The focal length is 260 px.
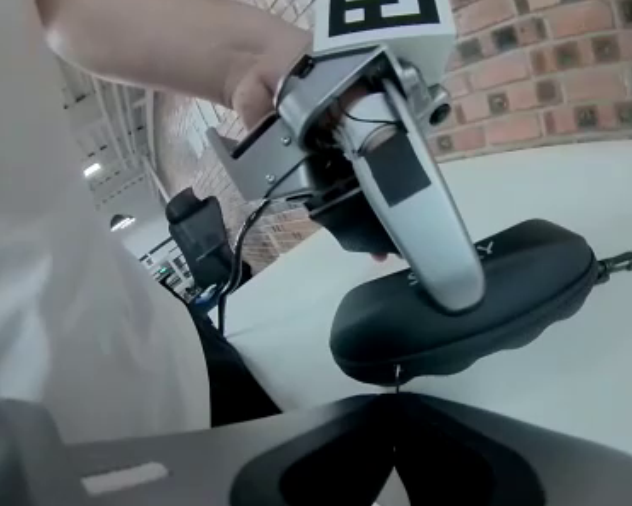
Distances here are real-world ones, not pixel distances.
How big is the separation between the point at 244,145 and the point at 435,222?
11.8 centimetres

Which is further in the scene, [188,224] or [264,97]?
[188,224]

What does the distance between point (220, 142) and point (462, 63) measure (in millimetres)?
534

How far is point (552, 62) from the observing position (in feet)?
0.879

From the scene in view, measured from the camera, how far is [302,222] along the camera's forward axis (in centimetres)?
140.5

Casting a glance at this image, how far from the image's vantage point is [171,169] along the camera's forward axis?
364.2cm

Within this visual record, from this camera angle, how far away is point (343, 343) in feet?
0.413

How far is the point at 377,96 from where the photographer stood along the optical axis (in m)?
0.103

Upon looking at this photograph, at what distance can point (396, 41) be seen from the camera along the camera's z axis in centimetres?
9.2

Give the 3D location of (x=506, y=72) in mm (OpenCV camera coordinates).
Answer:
(331, -359, 346)

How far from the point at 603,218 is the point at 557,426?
0.201 m

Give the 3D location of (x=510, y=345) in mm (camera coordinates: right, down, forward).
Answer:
(86, 42, 90)

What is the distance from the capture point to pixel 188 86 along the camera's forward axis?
0.531 feet

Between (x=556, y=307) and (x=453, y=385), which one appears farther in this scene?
(x=453, y=385)

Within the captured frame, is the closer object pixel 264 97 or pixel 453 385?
pixel 453 385

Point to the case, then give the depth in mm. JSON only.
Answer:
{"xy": [505, 293], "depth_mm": 88}

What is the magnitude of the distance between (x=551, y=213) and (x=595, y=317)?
0.489ft

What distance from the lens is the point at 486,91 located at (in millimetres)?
398
